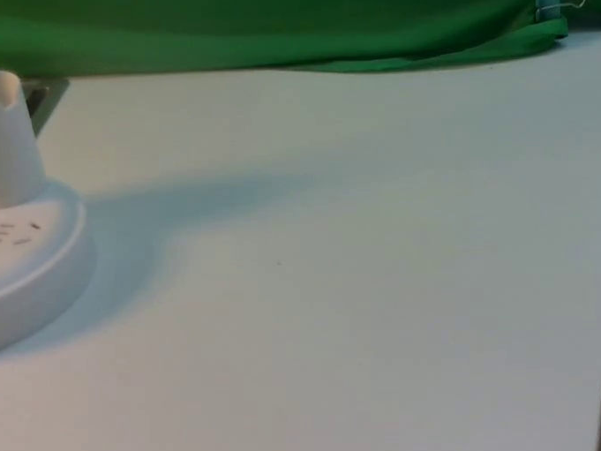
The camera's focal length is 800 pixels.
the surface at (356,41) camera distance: 0.65 metres
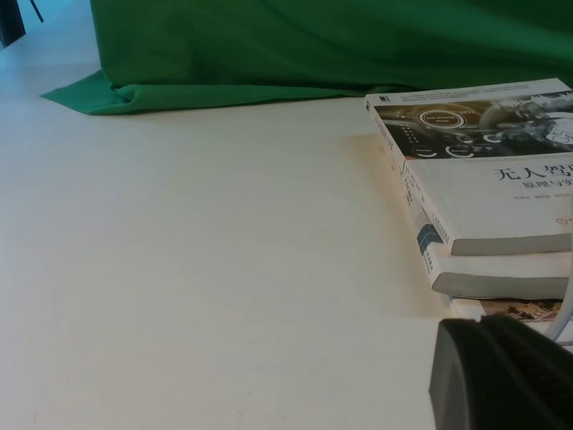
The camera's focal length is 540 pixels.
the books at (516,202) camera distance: 0.35 metres
